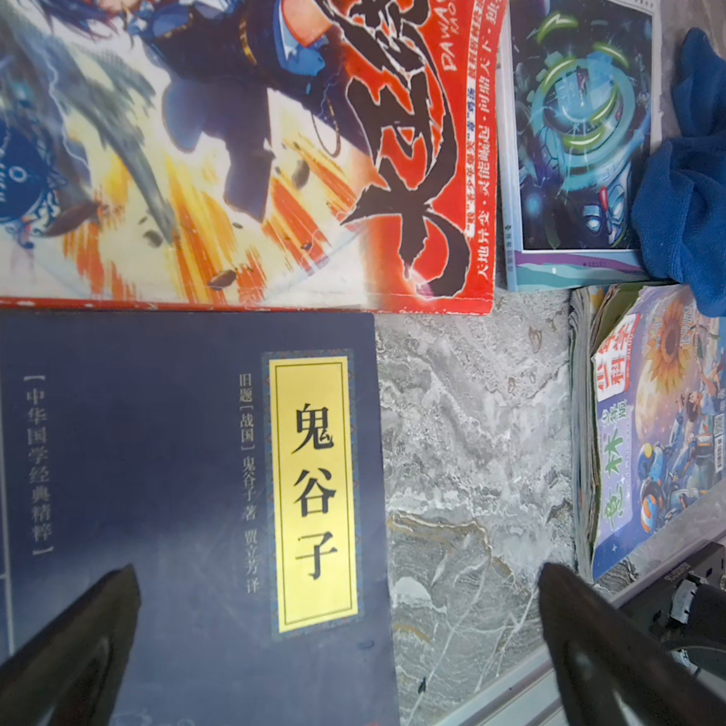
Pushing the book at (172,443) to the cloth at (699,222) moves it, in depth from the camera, farther
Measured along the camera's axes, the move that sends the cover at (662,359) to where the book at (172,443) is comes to 31.0 centimeters to the left, 2.3 centimeters down and 19.0 centimeters back.
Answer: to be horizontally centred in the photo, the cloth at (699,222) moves left.
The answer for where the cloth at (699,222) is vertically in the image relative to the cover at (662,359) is up.
